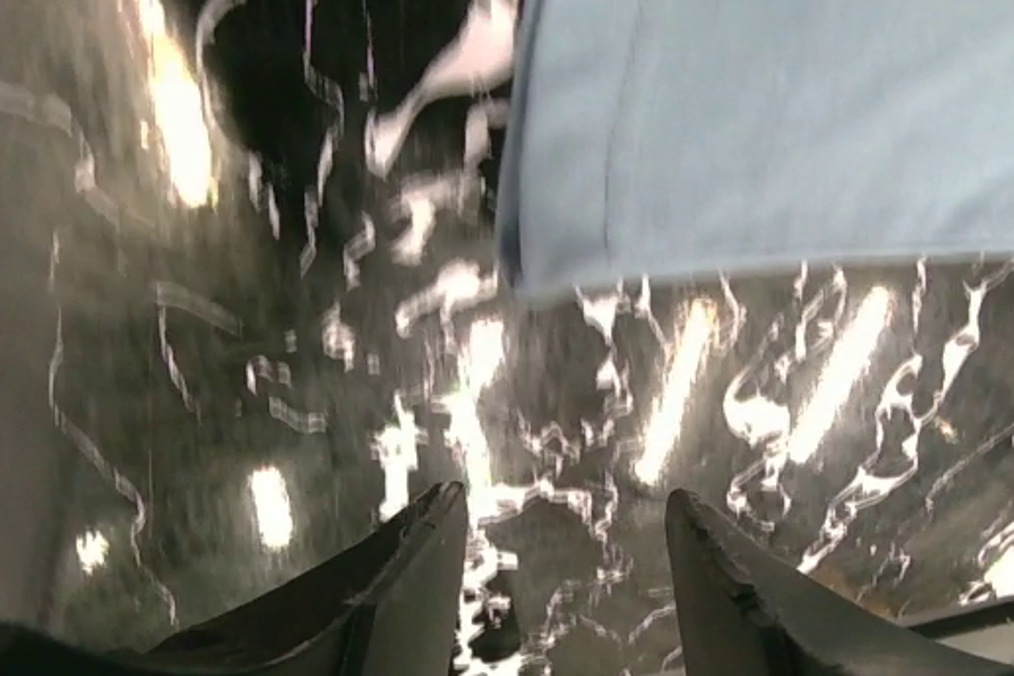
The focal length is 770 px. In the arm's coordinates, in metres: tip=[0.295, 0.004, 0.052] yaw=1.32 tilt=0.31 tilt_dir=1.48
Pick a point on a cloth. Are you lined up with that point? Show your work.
Cloth: pixel (753, 97)
Where the gripper would land: (514, 364)
Gap right in the picture ≈ 0.048 m
Gap up in the picture ≈ 0.058 m
Picture right, in the arm's axes = (cos(yaw), sin(yaw)) = (cos(1.32), sin(1.32)) = (0.248, 0.969)
Picture up, in the arm's axes = (-sin(yaw), cos(yaw)) = (-0.969, 0.248)
Move = gap right × picture right + gap up × picture up = 0.048 × (0.248, 0.969) + 0.058 × (-0.969, 0.248) = (-0.044, 0.061) m
New position = tip + move = (0.295, 0.004) + (-0.044, 0.061) = (0.251, 0.065) m
Length of the move = √((-0.044)² + 0.061²) = 0.075 m
Lined up (within 0.02 m)? 0.075 ≥ 0.02, so no
